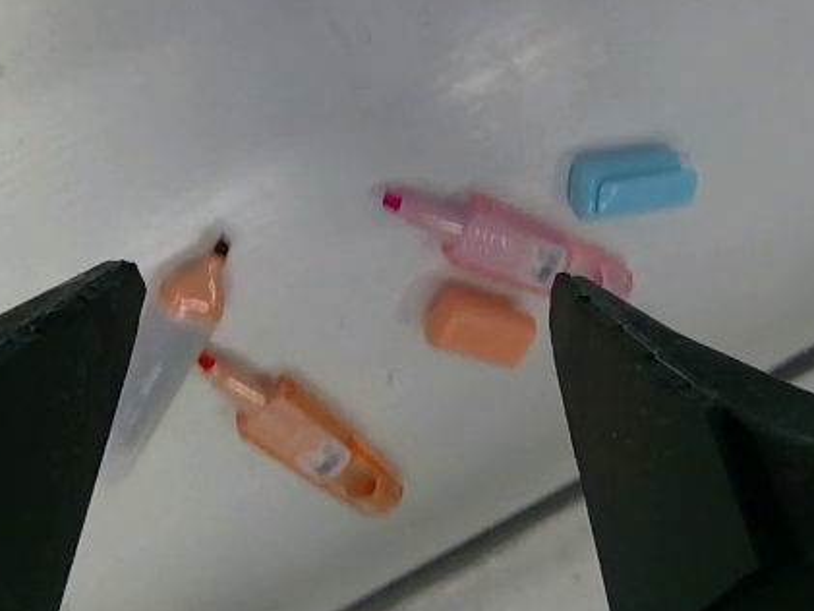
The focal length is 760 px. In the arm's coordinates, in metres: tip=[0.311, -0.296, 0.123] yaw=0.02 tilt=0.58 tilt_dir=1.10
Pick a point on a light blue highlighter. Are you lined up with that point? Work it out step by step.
Light blue highlighter: pixel (623, 180)
Where the gripper would land: (257, 134)
Error right in the image ≈ 0.129 m
Error up in the image ≈ -0.024 m
Image right, in the arm's axes = (cos(yaw), sin(yaw)) = (cos(0.02), sin(0.02)) = (1.000, 0.020)
Image up, in the arm's axes = (-sin(yaw), cos(yaw)) = (-0.020, 1.000)
Move = error right * image right + error up * image up = 0.129 * (1.000, 0.020) + (-0.024) * (-0.020, 1.000) = (0.129, -0.021) m
New position = tip + move = (0.311, -0.296) + (0.129, -0.021) = (0.440, -0.317) m
Distance to move = sqrt(0.129^2 + (-0.021)^2) = 0.131 m
Lined up (within 0.02 m)? 0.131 >= 0.02, so no
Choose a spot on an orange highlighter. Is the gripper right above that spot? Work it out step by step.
Orange highlighter: pixel (287, 422)
Where the gripper would land: (257, 134)
Error right in the image ≈ 0.004 m
Error up in the image ≈ -0.109 m
Image right, in the arm's axes = (cos(yaw), sin(yaw)) = (cos(0.02), sin(0.02)) = (1.000, 0.020)
Image up, in the arm's axes = (-sin(yaw), cos(yaw)) = (-0.020, 1.000)
Move = error right * image right + error up * image up = 0.004 * (1.000, 0.020) + (-0.109) * (-0.020, 1.000) = (0.006, -0.109) m
New position = tip + move = (0.311, -0.296) + (0.006, -0.109) = (0.317, -0.405) m
Distance to move = sqrt(0.006^2 + (-0.109)^2) = 0.109 m
Lined up (within 0.02 m)? 0.109 >= 0.02, so no
